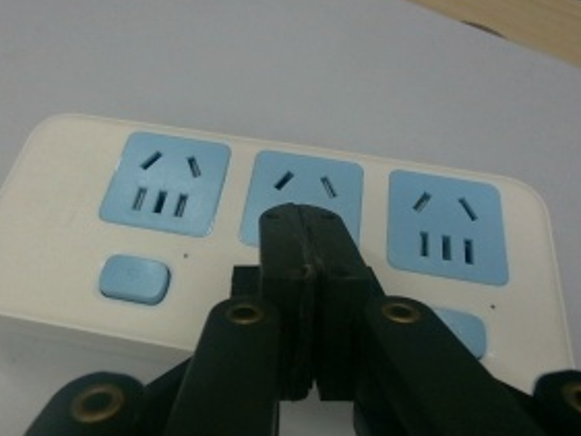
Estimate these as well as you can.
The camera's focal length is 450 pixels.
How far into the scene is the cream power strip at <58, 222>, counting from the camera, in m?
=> I'd estimate 0.126 metres.
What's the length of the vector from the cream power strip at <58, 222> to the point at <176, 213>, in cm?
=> My estimate is 3.4 centimetres.
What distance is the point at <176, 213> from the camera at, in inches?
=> Close to 5.1 inches.
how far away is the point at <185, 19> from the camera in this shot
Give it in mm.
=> About 218 millimetres.
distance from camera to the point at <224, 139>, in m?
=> Estimated at 0.146 metres.
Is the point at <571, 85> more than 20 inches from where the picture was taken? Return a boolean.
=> false
